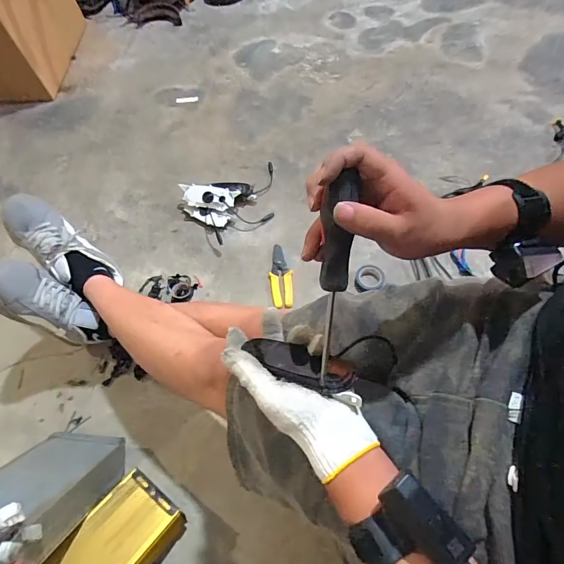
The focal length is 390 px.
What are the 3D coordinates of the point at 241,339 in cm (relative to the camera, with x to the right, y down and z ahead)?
(-4.7, 6.7, 45.2)

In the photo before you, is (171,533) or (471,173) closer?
(171,533)

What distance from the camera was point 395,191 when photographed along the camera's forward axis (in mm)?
307

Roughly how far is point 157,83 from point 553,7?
1.441 m

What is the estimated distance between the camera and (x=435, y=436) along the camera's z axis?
0.355 metres

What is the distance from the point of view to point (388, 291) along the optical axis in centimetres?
50.6

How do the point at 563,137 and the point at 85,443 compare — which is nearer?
the point at 85,443

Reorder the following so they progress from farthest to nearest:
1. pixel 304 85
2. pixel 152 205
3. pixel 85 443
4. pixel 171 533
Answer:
pixel 304 85 > pixel 152 205 > pixel 85 443 > pixel 171 533

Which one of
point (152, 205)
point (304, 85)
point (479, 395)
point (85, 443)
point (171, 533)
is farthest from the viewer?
point (304, 85)

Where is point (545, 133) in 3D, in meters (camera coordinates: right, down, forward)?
(0.707, -0.397, 1.041)

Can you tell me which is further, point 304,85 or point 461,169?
point 304,85

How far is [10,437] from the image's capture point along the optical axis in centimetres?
74.6

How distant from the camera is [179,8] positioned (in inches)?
55.43

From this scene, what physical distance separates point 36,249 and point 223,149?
21.04 inches

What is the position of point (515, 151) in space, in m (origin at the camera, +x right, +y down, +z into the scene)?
(0.622, -0.347, 1.034)

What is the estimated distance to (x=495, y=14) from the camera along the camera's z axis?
4.566ft

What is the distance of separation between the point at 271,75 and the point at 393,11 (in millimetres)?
540

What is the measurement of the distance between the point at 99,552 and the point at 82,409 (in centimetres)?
27.0

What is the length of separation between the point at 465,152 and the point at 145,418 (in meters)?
1.023

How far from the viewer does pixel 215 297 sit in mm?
882

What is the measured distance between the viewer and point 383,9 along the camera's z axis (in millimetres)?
1358

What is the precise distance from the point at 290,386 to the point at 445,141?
3.154ft

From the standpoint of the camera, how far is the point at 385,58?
1.239 metres
